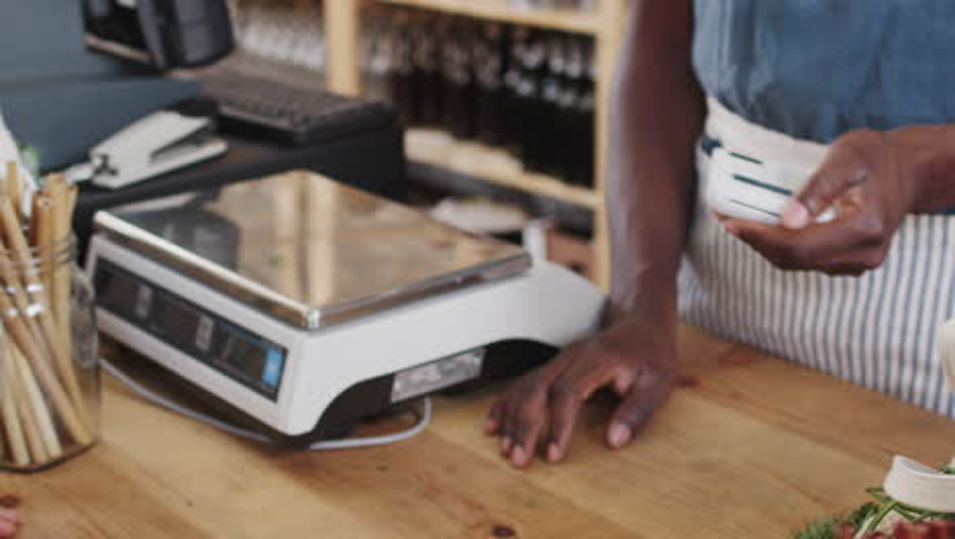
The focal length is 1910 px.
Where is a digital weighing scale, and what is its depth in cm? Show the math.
Location: (325, 299)
Endpoints: (92, 278), (594, 323)
Size in pixels = sqrt((594 - 92)^2 + (323 - 278)^2) = 504 px
Actual size: about 40.0 cm
Depth = focal length * actual size / size in pixels = 1910 * 40.0 / 504 = 151.6 cm
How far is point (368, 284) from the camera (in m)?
1.477
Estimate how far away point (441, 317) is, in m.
1.482
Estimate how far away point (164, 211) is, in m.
1.628
